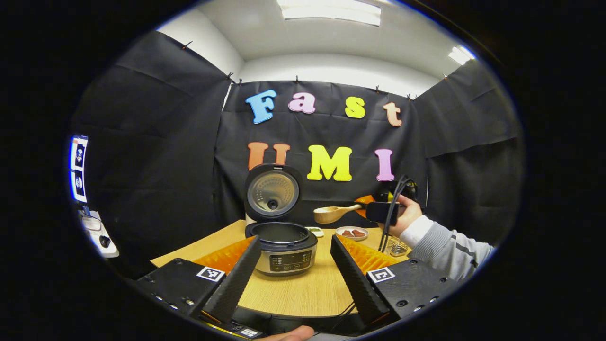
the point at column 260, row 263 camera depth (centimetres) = 32.9
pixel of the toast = toast not visible
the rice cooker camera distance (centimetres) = 35.2
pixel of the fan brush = not in frame
